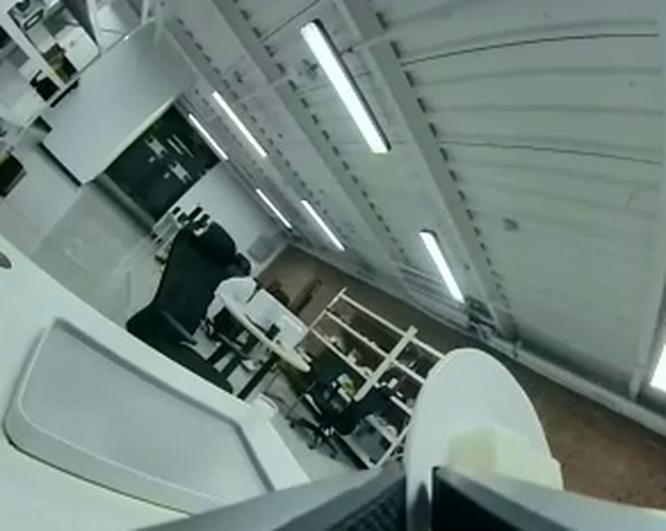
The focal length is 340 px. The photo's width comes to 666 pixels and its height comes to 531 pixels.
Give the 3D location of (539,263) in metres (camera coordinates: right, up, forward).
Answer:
(1.790, 0.052, 2.663)

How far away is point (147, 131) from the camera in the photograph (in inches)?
179.48

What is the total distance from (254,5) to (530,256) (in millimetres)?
3455

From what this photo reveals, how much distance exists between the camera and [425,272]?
4.159 m

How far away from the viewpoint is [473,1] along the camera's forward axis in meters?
1.484

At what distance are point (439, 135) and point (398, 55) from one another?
0.667 metres

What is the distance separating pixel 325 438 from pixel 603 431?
10.069 ft

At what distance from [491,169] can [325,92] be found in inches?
72.17

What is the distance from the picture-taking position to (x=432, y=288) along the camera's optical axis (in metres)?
4.158

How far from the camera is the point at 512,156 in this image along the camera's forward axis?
208.2 cm

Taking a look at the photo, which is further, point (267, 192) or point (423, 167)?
point (267, 192)

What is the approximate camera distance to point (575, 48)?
1240 millimetres

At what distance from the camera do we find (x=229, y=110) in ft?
14.881

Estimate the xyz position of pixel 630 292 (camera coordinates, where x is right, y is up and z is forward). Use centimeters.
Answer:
(219.1, -15.9, 195.1)

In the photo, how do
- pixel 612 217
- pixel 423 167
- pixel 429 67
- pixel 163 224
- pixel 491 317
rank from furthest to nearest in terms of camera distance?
1. pixel 163 224
2. pixel 491 317
3. pixel 423 167
4. pixel 429 67
5. pixel 612 217

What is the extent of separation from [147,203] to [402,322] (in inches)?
151.35

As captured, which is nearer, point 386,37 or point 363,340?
point 386,37

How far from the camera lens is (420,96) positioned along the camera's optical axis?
92.39 inches

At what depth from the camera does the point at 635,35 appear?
963 mm

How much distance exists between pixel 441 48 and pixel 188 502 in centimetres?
236.3

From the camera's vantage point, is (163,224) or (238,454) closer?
(238,454)

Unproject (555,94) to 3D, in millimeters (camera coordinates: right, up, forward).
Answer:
(1119, 954, 1501)

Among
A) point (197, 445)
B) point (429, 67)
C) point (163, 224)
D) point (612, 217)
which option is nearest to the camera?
point (197, 445)
